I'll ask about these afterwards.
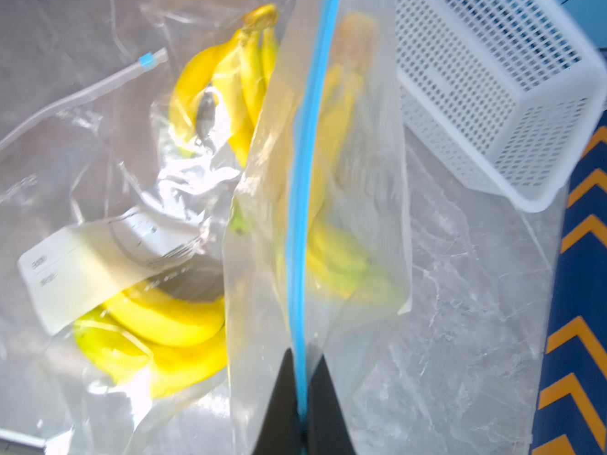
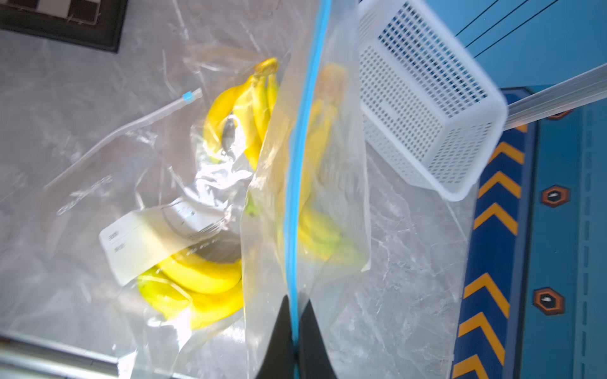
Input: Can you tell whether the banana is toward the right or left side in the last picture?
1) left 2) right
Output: 1)
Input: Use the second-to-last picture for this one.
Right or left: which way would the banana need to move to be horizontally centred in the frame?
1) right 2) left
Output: 1)
